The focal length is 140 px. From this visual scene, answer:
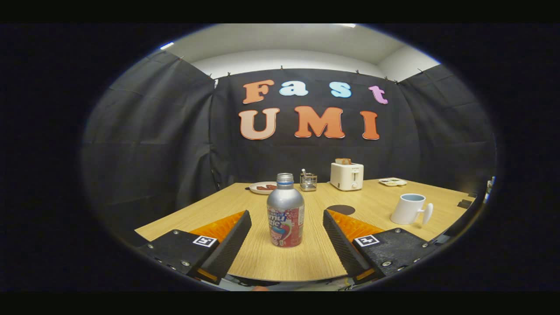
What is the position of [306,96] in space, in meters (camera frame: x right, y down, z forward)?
(0.165, -0.549, 0.910)

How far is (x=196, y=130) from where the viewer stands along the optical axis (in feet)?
2.84

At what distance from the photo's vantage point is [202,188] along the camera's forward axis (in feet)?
2.89

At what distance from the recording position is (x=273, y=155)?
95.7 centimetres

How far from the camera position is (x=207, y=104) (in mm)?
919

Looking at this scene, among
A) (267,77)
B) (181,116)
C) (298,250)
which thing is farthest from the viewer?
(267,77)

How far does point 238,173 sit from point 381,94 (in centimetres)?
135.8

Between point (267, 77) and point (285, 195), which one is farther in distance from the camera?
point (267, 77)

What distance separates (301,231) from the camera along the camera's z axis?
243mm

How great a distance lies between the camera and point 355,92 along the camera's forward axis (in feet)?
2.85

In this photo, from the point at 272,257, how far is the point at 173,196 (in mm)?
818

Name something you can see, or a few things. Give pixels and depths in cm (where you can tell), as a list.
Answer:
- white toaster (346, 176): 62.2 cm
- dark round coaster (341, 209): 43.3 cm
- silver bottle (285, 210): 22.3 cm
- wooden table (263, 262): 18.8 cm
- white cup (409, 208)
- small dish (392, 181): 65.6 cm

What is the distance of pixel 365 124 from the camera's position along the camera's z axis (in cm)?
87.7

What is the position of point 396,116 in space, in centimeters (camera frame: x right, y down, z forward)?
(92.6, -43.8, 83.9)

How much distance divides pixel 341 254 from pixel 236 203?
0.49 metres

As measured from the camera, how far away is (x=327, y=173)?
0.93m

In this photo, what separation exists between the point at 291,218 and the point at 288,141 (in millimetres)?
766
